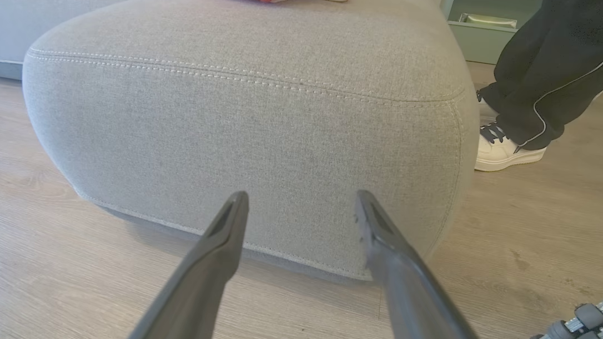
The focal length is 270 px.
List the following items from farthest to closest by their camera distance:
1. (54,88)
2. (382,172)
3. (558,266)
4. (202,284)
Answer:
(558,266) > (54,88) > (382,172) > (202,284)

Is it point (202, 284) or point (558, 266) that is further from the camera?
point (558, 266)

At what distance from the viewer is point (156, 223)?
16.50 inches

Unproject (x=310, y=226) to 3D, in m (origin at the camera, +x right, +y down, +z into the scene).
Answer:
(0.009, 0.062, 0.294)

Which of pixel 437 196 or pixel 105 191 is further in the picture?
pixel 105 191

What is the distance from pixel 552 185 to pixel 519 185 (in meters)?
0.09

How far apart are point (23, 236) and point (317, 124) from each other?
61.8 cm

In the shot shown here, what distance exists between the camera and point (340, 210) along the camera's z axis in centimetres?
26.7

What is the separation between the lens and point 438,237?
29.2 centimetres

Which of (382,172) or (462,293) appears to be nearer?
(382,172)

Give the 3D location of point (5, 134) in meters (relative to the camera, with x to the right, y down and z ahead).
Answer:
(-0.838, -0.099, 0.754)

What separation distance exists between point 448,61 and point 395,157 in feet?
0.39

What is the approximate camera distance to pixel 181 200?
339 mm

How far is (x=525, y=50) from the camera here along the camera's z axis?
605 millimetres

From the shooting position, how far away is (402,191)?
0.799ft

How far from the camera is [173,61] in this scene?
259 millimetres

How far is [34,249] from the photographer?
1.581 feet

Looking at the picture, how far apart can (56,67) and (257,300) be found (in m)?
0.39

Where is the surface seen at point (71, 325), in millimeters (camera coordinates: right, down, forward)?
(-331, 226, 387)

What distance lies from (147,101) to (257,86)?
0.391 ft

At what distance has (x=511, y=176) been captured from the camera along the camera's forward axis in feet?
2.19

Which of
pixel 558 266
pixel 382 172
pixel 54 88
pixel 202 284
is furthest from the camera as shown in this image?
pixel 558 266

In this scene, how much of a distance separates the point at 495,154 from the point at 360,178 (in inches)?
23.75
